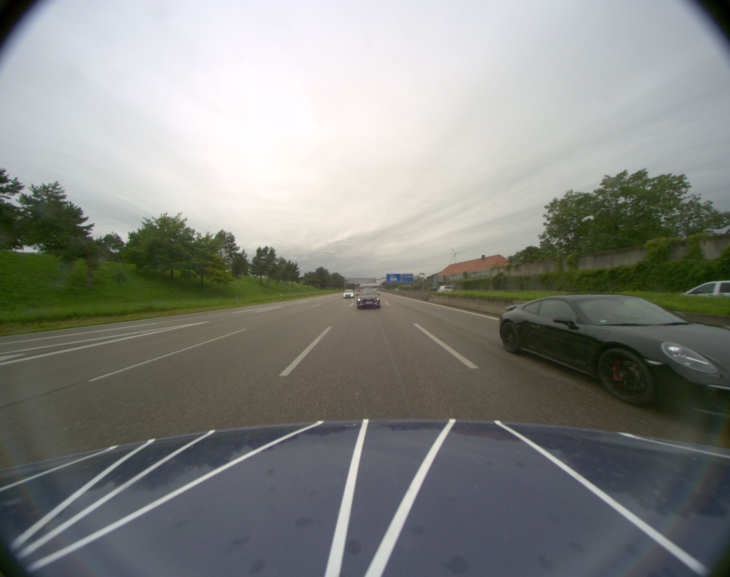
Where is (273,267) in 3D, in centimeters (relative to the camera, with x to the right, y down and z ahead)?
(-2495, -633, 6913)

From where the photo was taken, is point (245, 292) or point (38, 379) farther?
point (245, 292)

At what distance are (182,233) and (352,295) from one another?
26.8 meters

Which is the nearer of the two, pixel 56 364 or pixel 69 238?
pixel 56 364

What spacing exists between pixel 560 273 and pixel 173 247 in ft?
181

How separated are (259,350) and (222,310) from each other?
20.6 m

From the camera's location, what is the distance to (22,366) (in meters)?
6.37

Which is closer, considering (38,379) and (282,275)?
(38,379)

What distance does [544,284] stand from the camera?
4151 centimetres

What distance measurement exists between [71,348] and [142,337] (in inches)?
77.8

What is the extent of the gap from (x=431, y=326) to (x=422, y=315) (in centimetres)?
389

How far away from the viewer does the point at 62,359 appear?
6961mm

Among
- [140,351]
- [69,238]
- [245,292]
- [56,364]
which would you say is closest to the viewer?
[56,364]

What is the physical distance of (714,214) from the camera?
39.4 meters

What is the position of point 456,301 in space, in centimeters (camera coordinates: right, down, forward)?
(660, 72, 1871)

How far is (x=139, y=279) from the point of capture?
3251 cm

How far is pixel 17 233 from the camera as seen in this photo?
94.0ft

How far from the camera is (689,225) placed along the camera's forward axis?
40699 mm

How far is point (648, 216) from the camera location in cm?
2998

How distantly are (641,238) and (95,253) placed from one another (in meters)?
62.2

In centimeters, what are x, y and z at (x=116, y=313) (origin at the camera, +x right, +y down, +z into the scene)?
(-1905, 169, 1953)

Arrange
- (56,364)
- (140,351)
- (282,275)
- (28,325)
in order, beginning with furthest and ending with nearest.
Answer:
(282,275) > (28,325) > (140,351) > (56,364)

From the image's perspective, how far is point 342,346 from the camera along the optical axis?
7.60 meters
